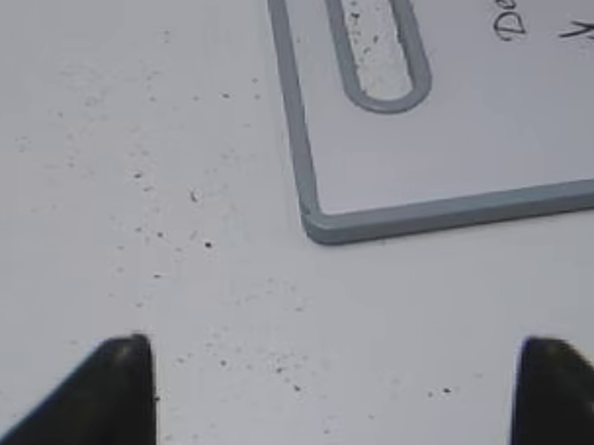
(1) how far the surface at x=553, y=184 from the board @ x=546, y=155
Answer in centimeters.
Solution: 1.5
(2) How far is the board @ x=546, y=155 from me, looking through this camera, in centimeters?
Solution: 40.0
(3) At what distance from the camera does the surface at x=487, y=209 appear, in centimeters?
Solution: 38.7
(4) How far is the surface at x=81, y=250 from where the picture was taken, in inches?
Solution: 15.5
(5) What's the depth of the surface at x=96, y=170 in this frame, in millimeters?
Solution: 415
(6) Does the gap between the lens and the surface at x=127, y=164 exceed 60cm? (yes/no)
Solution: No
